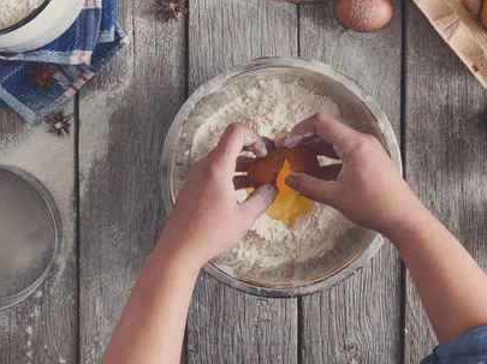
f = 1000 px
[request] What does the glass mixing bowl near <351, 112> measure across?
[reply] Roughly 22 cm
